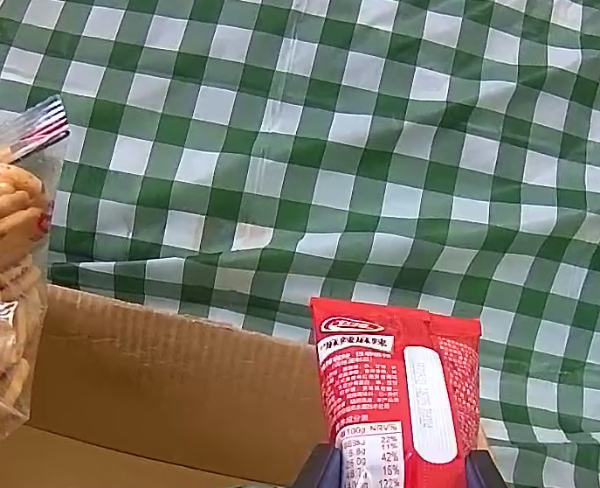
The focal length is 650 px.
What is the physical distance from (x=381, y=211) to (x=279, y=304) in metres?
0.12

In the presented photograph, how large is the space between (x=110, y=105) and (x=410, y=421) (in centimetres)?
48.6

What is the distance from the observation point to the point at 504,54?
1.893 ft

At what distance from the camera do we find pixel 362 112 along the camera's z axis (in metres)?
0.57

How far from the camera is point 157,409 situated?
0.38 m

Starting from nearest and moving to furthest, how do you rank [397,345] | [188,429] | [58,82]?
1. [397,345]
2. [188,429]
3. [58,82]

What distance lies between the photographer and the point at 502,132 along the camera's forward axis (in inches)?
22.75

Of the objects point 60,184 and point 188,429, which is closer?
point 188,429

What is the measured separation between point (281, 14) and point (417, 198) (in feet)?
0.69

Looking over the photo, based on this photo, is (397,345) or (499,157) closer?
(397,345)

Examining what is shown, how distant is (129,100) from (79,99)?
0.151ft

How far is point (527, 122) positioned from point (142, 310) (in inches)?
15.73

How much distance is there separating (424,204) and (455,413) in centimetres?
43.2

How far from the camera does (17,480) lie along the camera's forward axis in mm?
341

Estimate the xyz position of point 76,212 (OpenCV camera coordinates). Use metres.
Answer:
(-0.199, -0.030, 0.558)

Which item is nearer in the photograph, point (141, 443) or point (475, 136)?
point (141, 443)

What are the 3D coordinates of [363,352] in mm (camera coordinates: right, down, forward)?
(18, 30, 180)

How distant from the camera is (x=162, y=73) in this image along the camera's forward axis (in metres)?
0.57

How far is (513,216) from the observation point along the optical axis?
56.4 centimetres

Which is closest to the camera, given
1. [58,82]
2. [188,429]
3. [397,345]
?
[397,345]

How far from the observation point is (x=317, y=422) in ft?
1.24

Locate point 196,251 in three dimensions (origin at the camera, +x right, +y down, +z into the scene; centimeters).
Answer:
(-9.2, 0.6, 57.3)

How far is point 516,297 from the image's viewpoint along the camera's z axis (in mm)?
590
